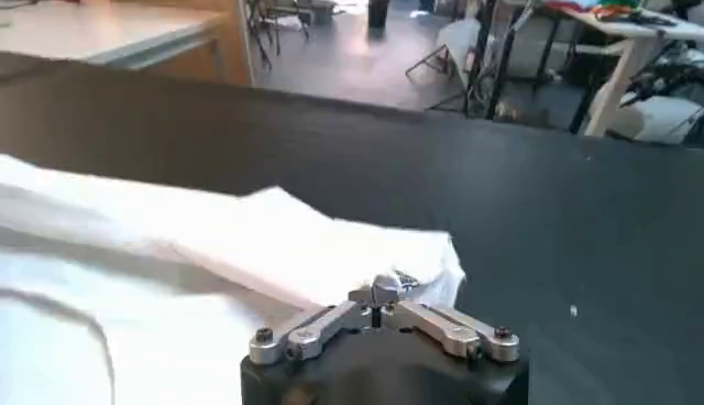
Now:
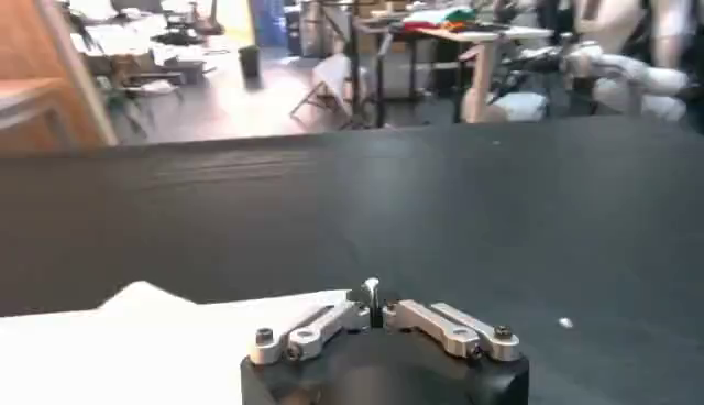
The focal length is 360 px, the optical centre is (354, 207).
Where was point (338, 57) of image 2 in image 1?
[468, 23]
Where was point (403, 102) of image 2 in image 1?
[526, 82]
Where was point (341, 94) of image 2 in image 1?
[461, 62]
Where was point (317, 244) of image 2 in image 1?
[409, 208]
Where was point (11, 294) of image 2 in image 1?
[212, 188]
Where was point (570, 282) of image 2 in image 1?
[597, 290]
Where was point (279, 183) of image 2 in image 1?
[390, 152]
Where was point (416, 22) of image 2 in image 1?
[564, 1]
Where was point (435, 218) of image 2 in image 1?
[506, 212]
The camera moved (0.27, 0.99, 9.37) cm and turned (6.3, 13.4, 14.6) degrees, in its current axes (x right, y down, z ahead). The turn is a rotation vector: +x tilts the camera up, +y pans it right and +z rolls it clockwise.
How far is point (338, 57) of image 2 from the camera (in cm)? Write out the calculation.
Same point in image 1: (468, 23)
Lens distortion: small
Corrected for the turn = (468, 23) rotated by (-6.3, -13.4, -14.6) degrees = (337, 64)
Parallax in y = 64 - 57 = 7 px, too small to triangulate
Depth ~ 345.7 cm
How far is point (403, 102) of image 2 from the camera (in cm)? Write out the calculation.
Same point in image 1: (526, 82)
Lens distortion: small
Corrected for the turn = (526, 82) rotated by (-6.3, -13.4, -14.6) degrees = (401, 106)
Parallax in y = 106 - 102 = 4 px, too small to triangulate
Depth ~ 364.1 cm
